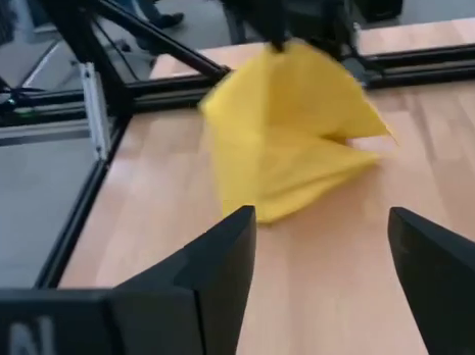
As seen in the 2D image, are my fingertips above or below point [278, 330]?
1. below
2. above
2. above
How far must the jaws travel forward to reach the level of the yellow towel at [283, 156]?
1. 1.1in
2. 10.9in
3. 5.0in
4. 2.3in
2. 10.9in
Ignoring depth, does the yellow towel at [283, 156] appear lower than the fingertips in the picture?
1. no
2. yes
1. no
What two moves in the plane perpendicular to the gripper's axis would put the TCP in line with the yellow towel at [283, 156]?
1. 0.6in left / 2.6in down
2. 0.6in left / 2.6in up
1. 0.6in left / 2.6in down
